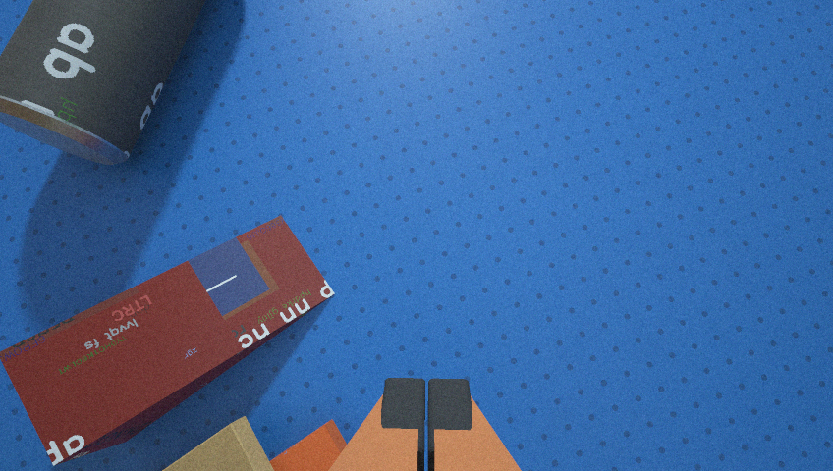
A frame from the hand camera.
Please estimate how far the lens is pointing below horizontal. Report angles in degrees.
77°
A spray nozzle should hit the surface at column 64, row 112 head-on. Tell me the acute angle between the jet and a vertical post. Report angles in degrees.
41°
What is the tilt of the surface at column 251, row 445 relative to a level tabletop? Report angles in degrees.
73°
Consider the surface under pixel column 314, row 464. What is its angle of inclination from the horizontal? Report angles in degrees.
0°
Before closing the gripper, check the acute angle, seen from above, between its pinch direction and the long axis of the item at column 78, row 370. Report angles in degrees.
37°
